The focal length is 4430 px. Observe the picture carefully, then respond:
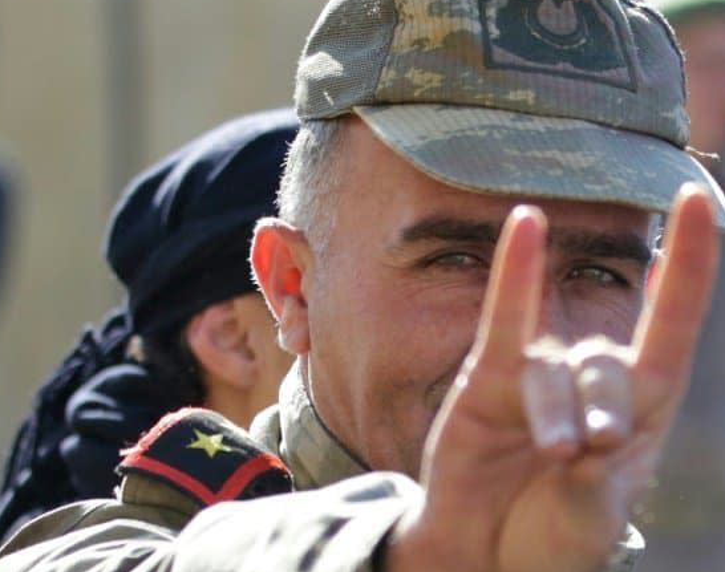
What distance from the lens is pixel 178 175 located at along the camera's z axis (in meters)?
6.01

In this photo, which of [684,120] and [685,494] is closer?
[684,120]

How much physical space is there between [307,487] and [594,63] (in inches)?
20.5

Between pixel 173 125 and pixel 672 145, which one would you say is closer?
pixel 672 145

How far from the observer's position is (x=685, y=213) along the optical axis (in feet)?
10.3

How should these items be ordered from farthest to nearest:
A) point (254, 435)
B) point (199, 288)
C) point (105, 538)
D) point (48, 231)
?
point (48, 231) > point (199, 288) > point (254, 435) > point (105, 538)

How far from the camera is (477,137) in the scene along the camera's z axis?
4163mm

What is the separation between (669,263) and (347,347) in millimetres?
1232

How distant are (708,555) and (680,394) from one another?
9.23 m

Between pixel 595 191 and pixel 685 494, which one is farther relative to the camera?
pixel 685 494

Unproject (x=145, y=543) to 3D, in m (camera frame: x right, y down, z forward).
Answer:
(-0.19, 0.23, 3.91)

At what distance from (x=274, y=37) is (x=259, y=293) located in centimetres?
1050

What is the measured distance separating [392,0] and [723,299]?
794 centimetres

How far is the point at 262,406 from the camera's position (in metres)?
5.77

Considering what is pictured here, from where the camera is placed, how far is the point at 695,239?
10.3 feet

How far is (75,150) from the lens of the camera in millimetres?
16460

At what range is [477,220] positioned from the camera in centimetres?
419

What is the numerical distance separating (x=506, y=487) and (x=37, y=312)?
13.2 meters

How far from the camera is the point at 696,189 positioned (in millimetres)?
3172

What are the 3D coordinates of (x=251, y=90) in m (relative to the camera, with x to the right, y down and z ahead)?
(-0.41, -0.72, 16.39)

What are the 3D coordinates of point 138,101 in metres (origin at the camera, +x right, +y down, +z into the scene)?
(-0.82, -0.68, 16.30)

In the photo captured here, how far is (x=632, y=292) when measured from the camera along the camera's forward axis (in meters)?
4.39

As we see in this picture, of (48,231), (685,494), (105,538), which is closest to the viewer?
(105,538)
